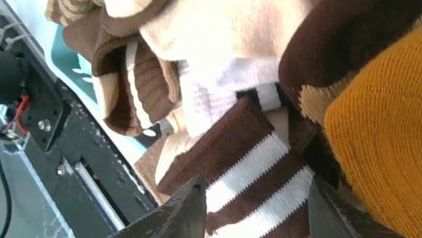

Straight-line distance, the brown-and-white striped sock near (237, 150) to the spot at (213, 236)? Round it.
5 cm
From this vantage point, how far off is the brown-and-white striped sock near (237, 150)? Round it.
15 cm
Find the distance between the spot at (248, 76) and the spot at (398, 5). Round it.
6 cm
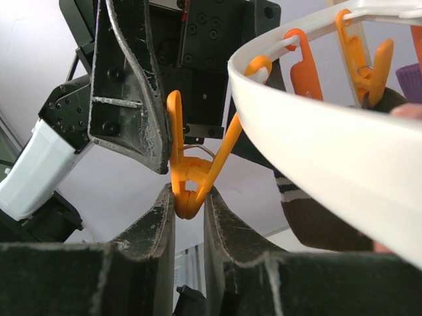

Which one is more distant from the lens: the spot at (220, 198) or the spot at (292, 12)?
the spot at (292, 12)
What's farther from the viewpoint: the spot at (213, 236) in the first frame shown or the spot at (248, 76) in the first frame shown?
the spot at (213, 236) in the first frame shown
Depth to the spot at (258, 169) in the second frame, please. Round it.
71 cm
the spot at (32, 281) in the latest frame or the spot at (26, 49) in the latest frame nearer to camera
the spot at (32, 281) in the latest frame
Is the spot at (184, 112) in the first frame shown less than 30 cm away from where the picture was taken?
yep
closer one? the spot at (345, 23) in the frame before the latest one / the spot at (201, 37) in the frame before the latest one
the spot at (345, 23) in the frame before the latest one
